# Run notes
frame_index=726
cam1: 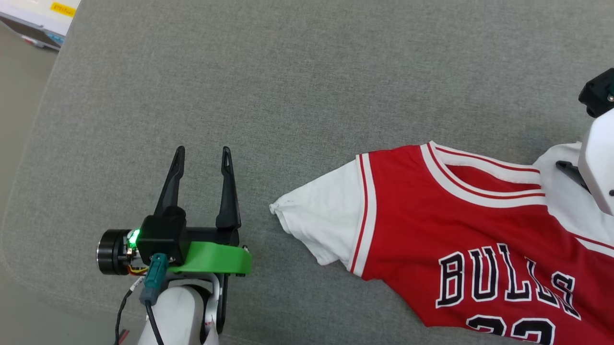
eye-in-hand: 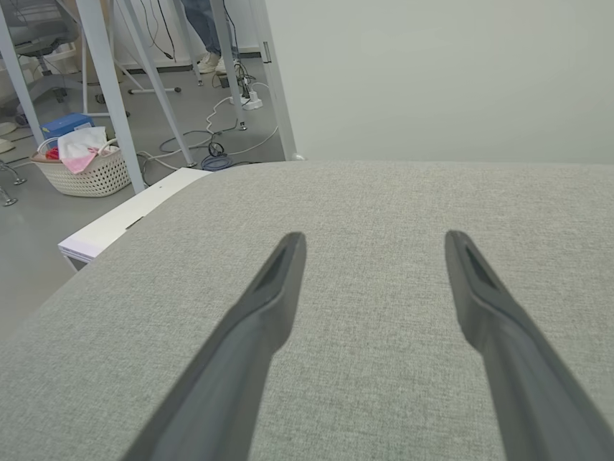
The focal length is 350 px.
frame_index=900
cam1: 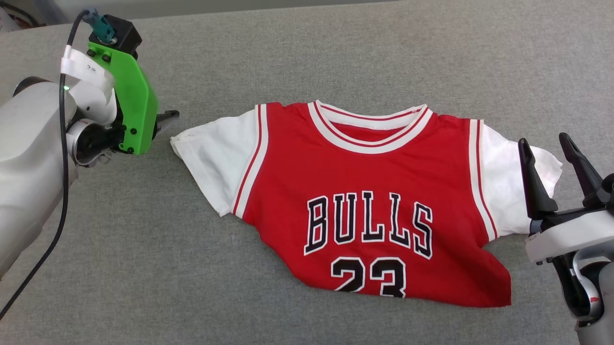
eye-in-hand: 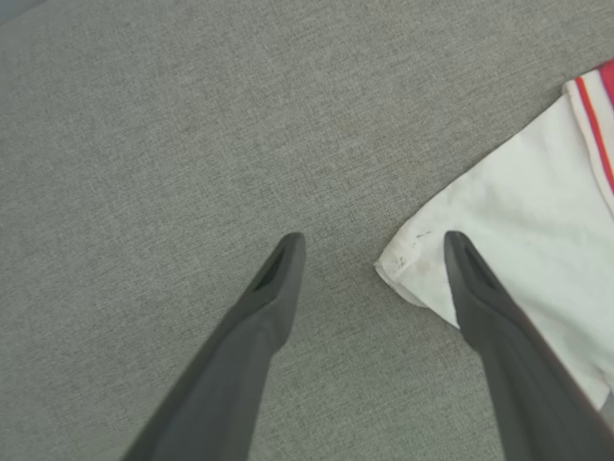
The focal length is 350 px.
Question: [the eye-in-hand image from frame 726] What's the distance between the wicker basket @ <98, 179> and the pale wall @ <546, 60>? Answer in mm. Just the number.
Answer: 1290

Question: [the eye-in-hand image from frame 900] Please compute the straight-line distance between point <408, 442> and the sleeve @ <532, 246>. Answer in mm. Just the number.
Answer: 110

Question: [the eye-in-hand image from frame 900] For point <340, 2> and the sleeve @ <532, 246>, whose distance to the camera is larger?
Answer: point <340, 2>

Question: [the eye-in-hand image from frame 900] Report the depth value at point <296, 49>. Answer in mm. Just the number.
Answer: 172

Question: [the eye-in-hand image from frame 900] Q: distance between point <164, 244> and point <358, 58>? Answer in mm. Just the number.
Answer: 131

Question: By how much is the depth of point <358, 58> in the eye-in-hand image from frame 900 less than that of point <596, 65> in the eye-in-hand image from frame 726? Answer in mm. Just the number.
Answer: 267

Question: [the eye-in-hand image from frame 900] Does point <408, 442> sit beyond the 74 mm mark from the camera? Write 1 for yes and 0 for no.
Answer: 1

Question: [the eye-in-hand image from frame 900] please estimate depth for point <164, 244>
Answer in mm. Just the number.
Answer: 179

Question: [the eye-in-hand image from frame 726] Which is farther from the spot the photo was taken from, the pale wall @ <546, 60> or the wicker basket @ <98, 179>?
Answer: wicker basket

